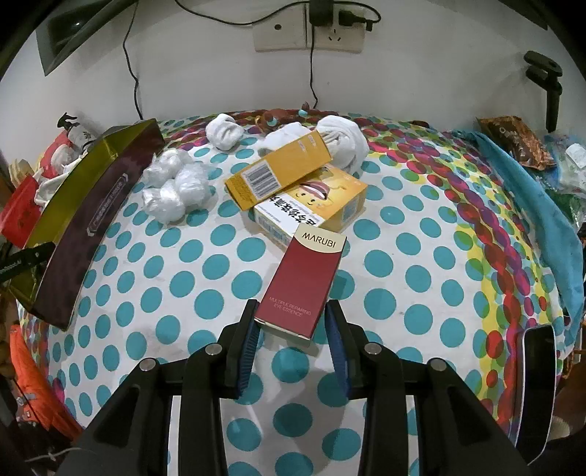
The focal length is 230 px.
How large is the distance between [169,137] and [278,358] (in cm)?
39.6

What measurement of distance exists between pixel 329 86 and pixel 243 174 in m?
0.27

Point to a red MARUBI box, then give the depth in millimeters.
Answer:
(303, 281), 109 millimeters

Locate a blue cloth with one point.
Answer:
(531, 216)

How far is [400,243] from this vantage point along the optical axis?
179 millimetres

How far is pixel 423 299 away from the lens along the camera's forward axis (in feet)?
0.49

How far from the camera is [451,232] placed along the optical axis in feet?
0.60

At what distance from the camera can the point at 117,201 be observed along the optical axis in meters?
0.22

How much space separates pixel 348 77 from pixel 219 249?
33.0 cm

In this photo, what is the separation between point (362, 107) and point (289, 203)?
0.28 m

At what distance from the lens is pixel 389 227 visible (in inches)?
7.43

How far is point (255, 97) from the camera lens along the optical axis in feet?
1.10

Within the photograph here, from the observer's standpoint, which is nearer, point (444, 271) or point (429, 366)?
point (429, 366)

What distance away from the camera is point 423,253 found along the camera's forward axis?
17.2 centimetres

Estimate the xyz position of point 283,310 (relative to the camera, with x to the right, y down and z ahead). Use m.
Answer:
(-0.004, 0.028, 0.100)

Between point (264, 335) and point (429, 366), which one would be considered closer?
point (429, 366)

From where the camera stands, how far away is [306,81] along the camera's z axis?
301 millimetres

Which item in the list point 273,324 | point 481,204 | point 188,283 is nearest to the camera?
point 273,324

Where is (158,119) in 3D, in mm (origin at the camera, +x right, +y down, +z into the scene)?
(-302, -291, 382)
